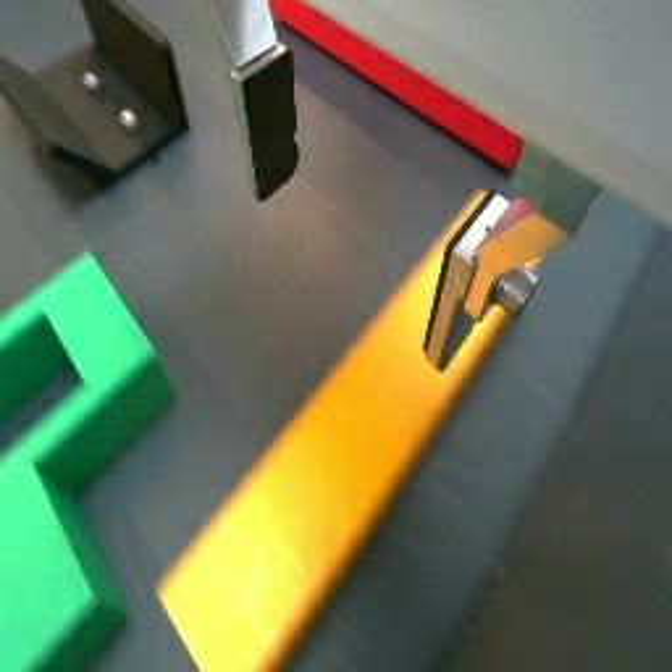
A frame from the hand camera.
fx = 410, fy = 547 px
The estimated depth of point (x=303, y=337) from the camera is 9 in.
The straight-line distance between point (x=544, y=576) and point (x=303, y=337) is 5 in.
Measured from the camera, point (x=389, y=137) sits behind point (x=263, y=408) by 3 in.
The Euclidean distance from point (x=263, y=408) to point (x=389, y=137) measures 7 in.
